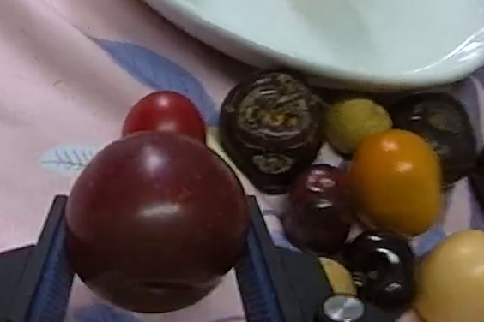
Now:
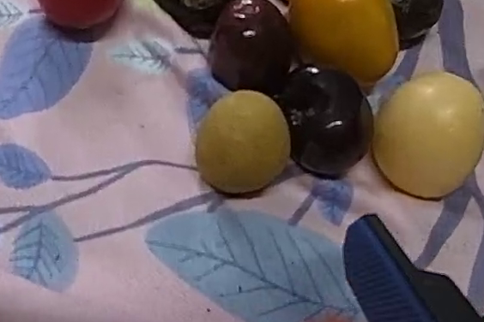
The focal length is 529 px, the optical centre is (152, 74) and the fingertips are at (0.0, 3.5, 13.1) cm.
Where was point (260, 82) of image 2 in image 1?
[330, 247]
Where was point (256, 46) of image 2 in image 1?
[328, 216]
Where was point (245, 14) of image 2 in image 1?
[320, 187]
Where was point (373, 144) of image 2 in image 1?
[417, 294]
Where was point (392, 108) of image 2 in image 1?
[435, 264]
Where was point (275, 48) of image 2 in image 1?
[340, 212]
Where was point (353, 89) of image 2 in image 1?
[408, 254]
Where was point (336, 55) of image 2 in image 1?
[392, 218]
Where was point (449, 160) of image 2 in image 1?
[479, 307]
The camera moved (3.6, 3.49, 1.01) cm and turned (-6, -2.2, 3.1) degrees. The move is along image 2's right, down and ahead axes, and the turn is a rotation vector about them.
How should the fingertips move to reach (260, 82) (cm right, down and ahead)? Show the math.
Same point in image 1: (330, 247)
Lens distortion: too large to triangulate
Depth: about 15.5 cm
Right of the camera = (x - centre x) * depth / focal length = (260 - 152) * 15.5 / 529 = 3.2 cm
Down from the camera = (y - centre y) * depth / focal length = (82 - 74) * 15.5 / 529 = 0.2 cm
Offset = (right, down, depth) - fingertips = (3.2, 0.2, 15.5) - (0.0, 3.5, 13.1) = (3.2, -3.3, 2.4) cm
If I closed now, would that point be between the fingertips? no
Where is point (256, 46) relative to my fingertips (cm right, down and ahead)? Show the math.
Same point in image 1: (328, 216)
Lens distortion: too large to triangulate
Depth: about 15.4 cm
Right of the camera = (x - centre x) * depth / focal length = (256 - 152) * 15.4 / 529 = 3.0 cm
Down from the camera = (y - centre y) * depth / focal length = (46 - 74) * 15.4 / 529 = -0.8 cm
Offset = (right, down, depth) - fingertips = (3.0, -0.8, 15.4) - (0.0, 3.5, 13.1) = (3.0, -4.3, 2.3) cm
If I closed now, would that point be between the fingertips? no
